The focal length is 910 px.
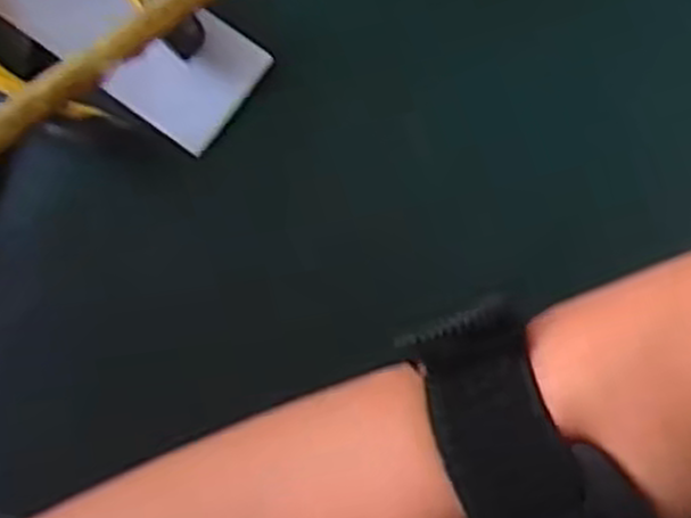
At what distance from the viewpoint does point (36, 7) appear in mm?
257

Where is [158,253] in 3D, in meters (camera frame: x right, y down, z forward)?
(-0.047, -0.002, 0.246)

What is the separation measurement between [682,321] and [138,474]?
0.375ft

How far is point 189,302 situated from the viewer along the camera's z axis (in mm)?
248

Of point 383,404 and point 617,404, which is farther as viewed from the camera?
point 383,404

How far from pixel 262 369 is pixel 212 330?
0.017 meters

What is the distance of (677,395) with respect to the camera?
0.484ft

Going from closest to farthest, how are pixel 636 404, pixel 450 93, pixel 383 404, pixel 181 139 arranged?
pixel 636 404 → pixel 383 404 → pixel 181 139 → pixel 450 93

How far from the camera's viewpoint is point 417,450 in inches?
6.54

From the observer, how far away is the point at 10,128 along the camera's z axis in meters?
0.224

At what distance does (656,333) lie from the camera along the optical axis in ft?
0.493

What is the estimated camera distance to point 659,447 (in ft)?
0.489

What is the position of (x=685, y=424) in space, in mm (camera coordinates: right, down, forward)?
(57, 28, 148)

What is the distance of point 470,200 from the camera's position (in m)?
0.282

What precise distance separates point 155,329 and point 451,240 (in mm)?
91

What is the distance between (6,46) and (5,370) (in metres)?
0.086

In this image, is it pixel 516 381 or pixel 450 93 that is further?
pixel 450 93

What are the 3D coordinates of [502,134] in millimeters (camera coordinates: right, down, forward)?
(51, -40, 285)

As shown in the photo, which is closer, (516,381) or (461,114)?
(516,381)

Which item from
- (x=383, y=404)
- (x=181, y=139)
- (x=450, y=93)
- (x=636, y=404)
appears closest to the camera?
(x=636, y=404)

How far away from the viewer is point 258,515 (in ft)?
0.569

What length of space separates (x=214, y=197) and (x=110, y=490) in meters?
0.084
